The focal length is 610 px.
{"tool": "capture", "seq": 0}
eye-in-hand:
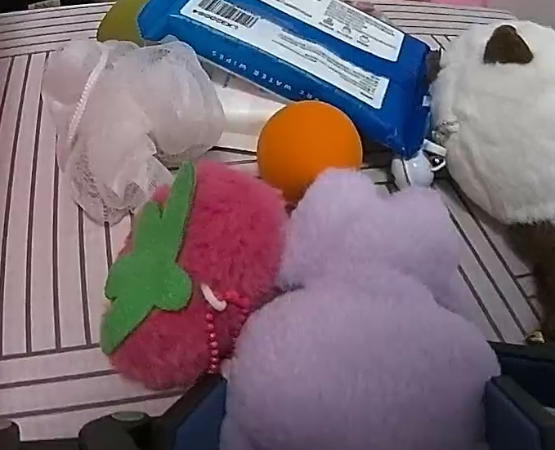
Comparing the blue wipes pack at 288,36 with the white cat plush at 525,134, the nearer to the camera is the white cat plush.
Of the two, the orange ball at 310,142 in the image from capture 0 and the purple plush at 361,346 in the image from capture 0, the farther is the orange ball.
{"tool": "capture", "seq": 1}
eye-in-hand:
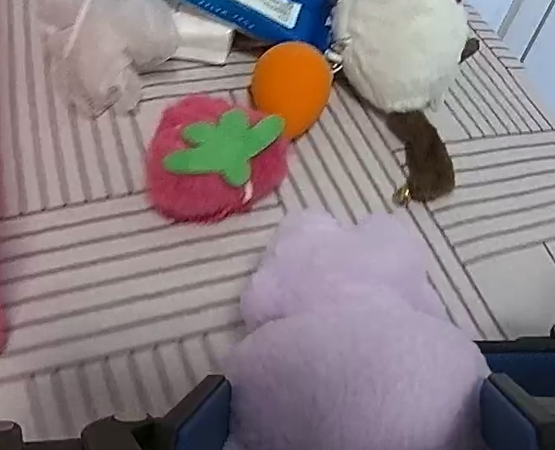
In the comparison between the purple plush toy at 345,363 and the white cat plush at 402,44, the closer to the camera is the purple plush toy.
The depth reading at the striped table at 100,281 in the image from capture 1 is 24 cm.
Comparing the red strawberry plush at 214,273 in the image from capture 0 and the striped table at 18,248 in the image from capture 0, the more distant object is the striped table.
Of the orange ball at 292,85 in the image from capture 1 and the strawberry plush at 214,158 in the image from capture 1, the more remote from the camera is the orange ball.
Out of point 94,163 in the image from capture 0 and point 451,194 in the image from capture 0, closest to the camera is point 94,163 in the image from capture 0.
